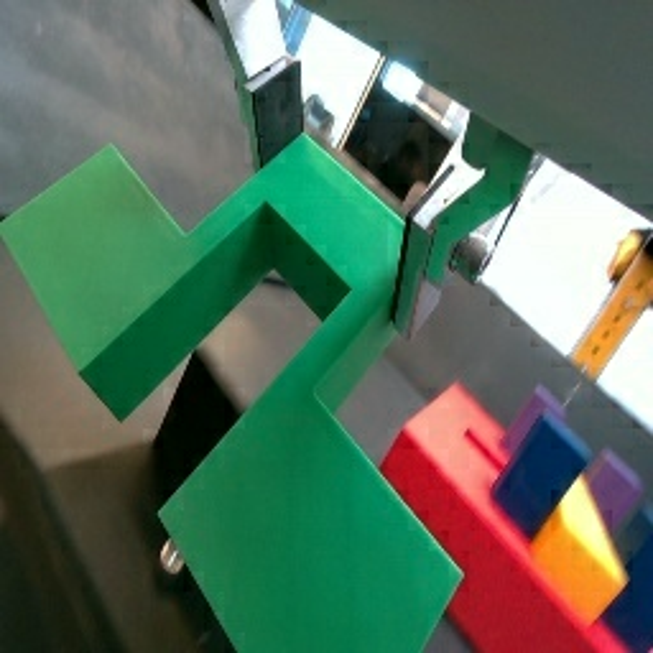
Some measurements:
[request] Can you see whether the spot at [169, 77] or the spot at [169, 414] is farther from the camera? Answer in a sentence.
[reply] I think the spot at [169, 77].
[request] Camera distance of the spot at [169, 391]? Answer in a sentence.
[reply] It's roughly 230 millimetres from the lens.
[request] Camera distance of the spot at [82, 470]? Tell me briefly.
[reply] 155 millimetres or so.
